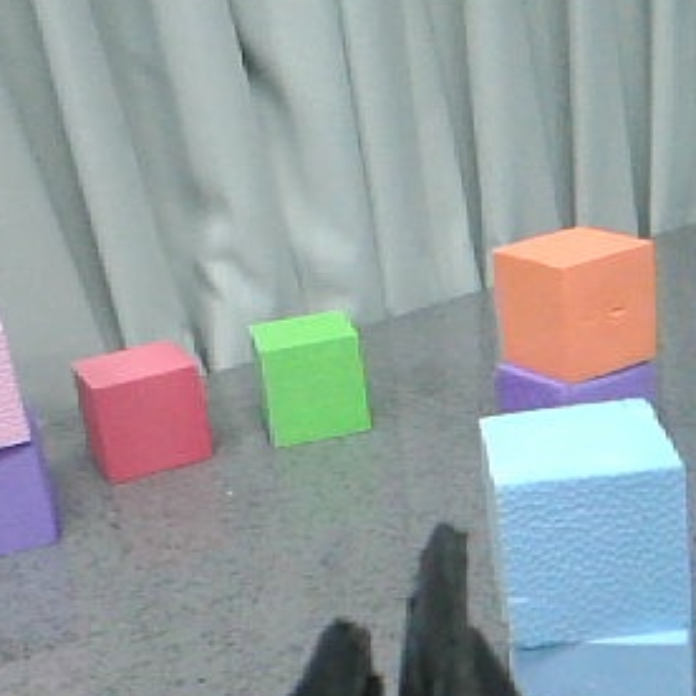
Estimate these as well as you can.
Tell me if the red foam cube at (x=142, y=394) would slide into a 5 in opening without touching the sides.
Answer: yes
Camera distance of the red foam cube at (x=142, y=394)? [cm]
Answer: 70.7
